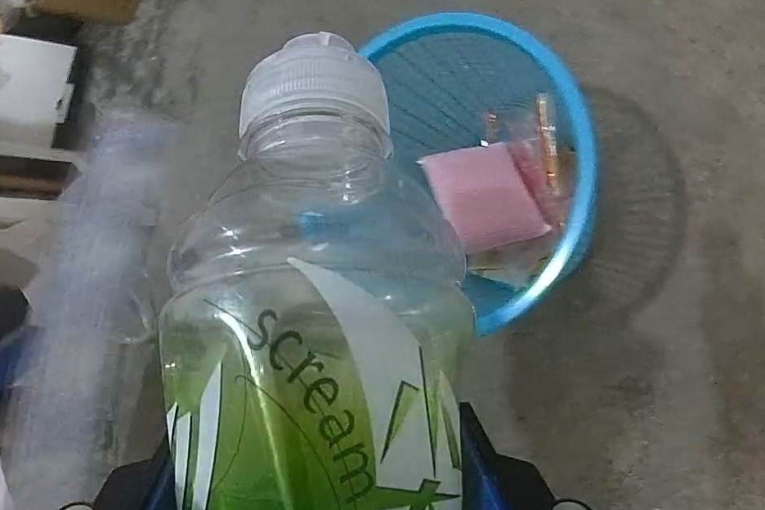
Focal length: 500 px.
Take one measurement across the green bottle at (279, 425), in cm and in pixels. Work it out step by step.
Real size ≈ 5.7 cm
Edge pixels: (168, 425), (458, 425)
Size in the image = 458 − 168 = 290 px
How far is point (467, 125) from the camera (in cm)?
44.8
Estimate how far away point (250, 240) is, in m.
0.10
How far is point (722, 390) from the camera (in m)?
0.36
